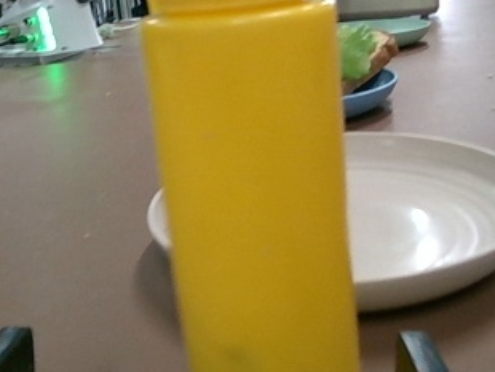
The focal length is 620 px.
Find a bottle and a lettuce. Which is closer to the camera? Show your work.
Bottle: at (241, 48), depth ≈ 13.0 cm
Lettuce: at (358, 43), depth ≈ 61.2 cm
Comparison: 13.0 < 61.2
Closer to the camera: bottle
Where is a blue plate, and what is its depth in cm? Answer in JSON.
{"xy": [364, 99], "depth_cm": 53.7}
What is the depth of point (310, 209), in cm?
14.6
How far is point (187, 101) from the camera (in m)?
0.135
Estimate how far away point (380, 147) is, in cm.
40.3
